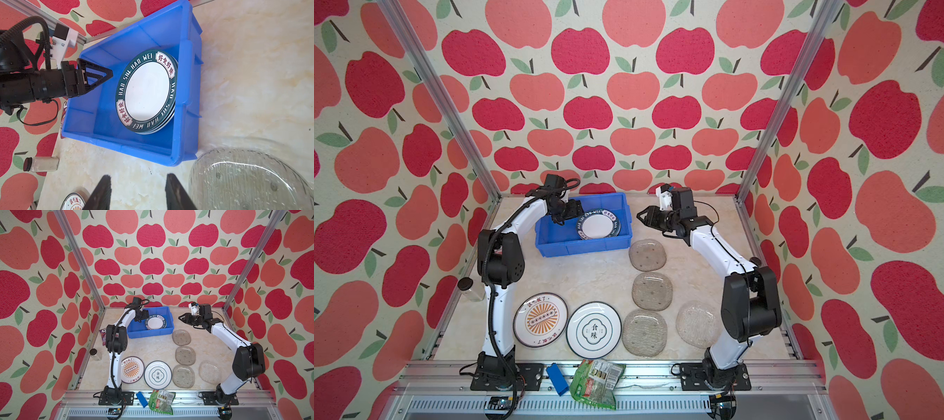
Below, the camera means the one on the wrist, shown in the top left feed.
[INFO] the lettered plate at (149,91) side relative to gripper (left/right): right
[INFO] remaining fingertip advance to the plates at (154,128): 181 mm
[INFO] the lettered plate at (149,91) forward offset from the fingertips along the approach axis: 259 mm
